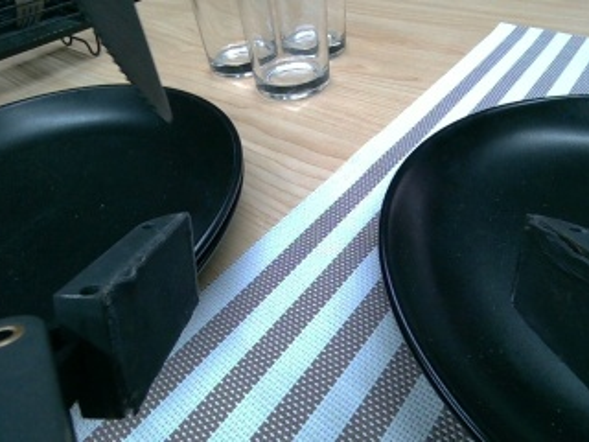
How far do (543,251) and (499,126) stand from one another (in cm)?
14.0

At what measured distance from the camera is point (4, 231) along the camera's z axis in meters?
0.20

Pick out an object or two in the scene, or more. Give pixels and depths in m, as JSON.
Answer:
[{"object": "striped placemat", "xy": [319, 295], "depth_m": 0.166}]

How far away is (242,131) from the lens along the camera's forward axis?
0.27 m

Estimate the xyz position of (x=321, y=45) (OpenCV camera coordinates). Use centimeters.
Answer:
(1.9, -12.2, 27.6)

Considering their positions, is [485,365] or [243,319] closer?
[485,365]

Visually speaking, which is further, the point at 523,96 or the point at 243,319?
the point at 523,96

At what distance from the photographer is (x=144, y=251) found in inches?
3.13

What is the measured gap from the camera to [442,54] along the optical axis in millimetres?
316

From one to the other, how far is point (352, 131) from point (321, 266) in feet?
0.36

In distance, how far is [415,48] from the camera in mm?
330

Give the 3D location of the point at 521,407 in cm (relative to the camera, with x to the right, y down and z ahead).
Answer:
(6.6, 5.5, 11.2)

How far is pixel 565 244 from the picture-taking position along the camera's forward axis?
7.6 centimetres

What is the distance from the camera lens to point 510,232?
0.17 meters

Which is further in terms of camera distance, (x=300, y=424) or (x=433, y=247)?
(x=433, y=247)

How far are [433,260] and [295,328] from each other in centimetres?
6.0

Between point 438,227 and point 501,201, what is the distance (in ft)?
0.12

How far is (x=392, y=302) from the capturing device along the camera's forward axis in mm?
125
